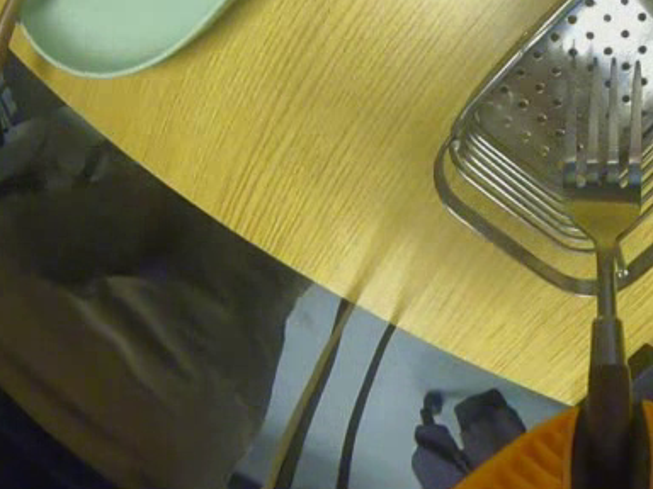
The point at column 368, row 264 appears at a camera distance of 11.0 inches.
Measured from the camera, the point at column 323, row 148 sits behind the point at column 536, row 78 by 2.0 inches.
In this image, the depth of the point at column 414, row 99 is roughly 9.0 inches.
